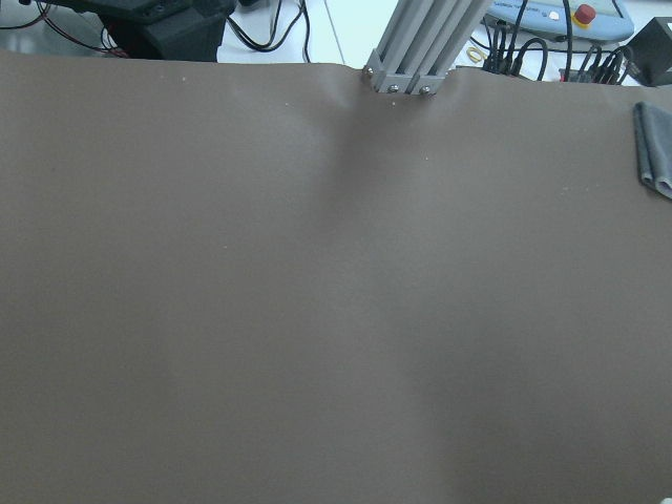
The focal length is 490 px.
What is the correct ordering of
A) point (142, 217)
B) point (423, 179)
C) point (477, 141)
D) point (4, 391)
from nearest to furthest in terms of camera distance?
point (4, 391), point (142, 217), point (423, 179), point (477, 141)

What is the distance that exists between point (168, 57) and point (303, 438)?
32.6cm

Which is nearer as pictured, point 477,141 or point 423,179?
point 423,179

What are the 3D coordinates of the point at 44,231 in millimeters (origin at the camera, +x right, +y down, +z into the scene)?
(-184, -15, 307)

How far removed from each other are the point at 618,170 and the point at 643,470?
0.963 feet

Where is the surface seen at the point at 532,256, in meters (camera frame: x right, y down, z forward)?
(0.169, 0.002, 0.421)

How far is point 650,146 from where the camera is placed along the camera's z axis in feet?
1.729

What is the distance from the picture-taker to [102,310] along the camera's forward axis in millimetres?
298

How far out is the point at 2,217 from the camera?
0.303m

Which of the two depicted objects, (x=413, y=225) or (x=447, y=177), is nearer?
(x=413, y=225)

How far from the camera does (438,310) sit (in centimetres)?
37.0

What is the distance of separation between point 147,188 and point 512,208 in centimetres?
30.6

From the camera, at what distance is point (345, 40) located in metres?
0.635

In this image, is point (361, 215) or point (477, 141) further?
point (477, 141)

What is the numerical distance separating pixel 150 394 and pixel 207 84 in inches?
9.59

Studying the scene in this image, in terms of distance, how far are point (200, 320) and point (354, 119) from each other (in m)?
0.221

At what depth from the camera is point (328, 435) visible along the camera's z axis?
308 millimetres

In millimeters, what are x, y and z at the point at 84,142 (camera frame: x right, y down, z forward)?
(-176, -79, 341)

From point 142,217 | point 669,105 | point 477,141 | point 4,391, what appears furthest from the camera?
point 669,105

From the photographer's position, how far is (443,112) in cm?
46.2

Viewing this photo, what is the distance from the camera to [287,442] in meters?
0.299

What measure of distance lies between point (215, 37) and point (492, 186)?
11.49 inches

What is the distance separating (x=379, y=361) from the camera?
338 millimetres
